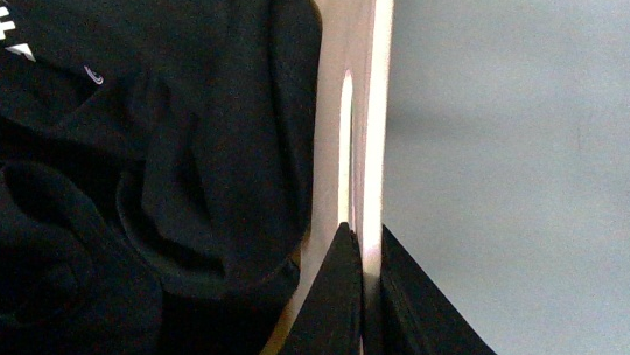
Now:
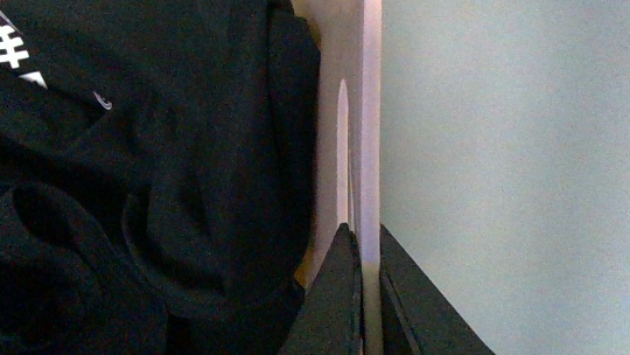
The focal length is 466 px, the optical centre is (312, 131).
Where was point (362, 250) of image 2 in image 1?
on the gripper
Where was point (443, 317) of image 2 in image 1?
on the gripper
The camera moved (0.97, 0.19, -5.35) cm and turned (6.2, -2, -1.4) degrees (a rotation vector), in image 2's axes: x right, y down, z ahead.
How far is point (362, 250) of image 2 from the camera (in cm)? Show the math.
Match in image 1: it moves with the camera, so can't triangulate
Depth ≈ 8.5 cm
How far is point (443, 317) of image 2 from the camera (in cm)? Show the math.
Match in image 1: it moves with the camera, so can't triangulate
Depth ≈ 7.1 cm
